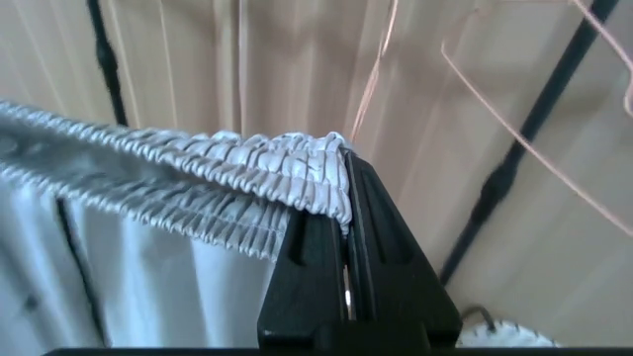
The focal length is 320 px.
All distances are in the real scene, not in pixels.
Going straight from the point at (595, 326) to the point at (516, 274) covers 11 inches.
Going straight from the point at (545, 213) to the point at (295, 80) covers 28 inches.
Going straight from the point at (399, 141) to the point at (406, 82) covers 6 inches.
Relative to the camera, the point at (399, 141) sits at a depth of 31 inches.
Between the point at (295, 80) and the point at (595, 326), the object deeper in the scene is the point at (595, 326).
